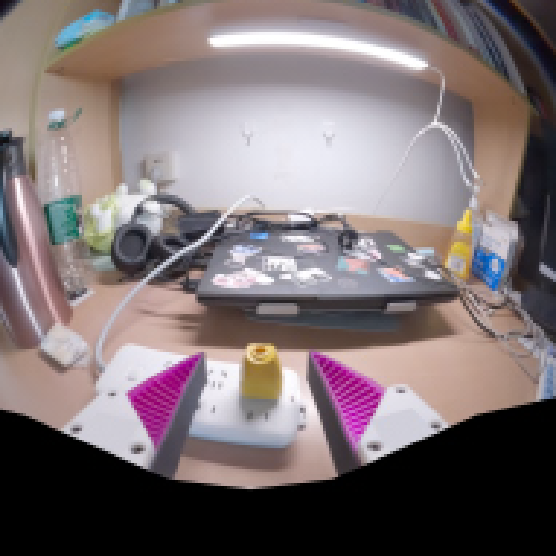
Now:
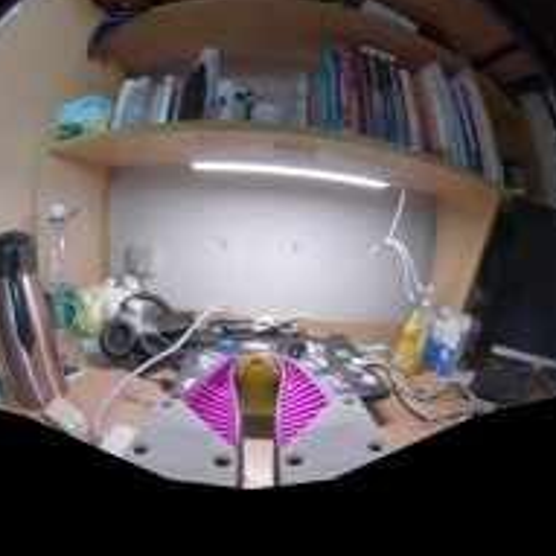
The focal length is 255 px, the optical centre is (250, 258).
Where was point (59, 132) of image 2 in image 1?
[58, 51]
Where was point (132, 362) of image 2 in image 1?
[148, 270]
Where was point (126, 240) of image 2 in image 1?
[140, 152]
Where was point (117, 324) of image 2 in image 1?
[131, 229]
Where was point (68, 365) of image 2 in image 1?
[75, 288]
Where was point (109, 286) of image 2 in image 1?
[121, 194]
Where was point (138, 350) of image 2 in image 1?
[155, 254]
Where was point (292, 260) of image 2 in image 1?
[326, 155]
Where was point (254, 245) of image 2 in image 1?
[283, 140]
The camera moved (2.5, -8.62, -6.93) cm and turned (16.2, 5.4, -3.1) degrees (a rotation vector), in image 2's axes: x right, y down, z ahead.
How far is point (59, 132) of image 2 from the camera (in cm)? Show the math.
Same point in image 1: (58, 51)
Lens distortion: too large to triangulate
Estimated depth ≈ 39.4 cm
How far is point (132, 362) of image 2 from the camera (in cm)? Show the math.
Same point in image 1: (148, 270)
Lens distortion: too large to triangulate
Estimated depth ≈ 45.2 cm
